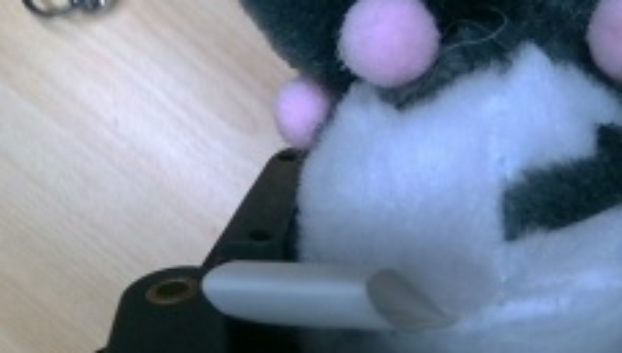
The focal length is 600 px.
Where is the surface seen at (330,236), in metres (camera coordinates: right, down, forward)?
(0.002, 0.007, 0.066)

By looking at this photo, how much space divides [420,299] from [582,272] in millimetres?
17

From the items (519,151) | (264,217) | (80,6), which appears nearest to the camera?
(519,151)

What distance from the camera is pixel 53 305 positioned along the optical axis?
0.247 m

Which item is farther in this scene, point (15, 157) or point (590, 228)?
point (15, 157)

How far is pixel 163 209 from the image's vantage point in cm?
23.4

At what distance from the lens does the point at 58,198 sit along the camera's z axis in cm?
24.4

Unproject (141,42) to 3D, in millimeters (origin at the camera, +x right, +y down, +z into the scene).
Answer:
(-62, -50, 233)

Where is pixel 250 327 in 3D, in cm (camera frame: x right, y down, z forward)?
(-0.7, 1.8, 7.3)

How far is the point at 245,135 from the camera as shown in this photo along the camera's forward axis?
22.5 centimetres

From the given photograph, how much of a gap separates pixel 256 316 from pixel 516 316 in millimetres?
28

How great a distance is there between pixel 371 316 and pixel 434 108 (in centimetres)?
2.1

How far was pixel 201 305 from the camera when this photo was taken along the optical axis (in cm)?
7.1

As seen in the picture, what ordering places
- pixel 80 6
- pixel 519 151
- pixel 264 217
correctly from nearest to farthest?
pixel 519 151
pixel 264 217
pixel 80 6

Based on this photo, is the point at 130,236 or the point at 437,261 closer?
the point at 437,261

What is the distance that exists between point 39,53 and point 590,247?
234 millimetres

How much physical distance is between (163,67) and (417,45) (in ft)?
0.622

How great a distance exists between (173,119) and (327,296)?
0.181m

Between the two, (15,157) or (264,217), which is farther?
(15,157)

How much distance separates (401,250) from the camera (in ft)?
0.196

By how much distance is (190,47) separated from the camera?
0.228 meters

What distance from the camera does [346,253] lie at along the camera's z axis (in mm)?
64

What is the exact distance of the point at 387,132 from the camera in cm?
6.0
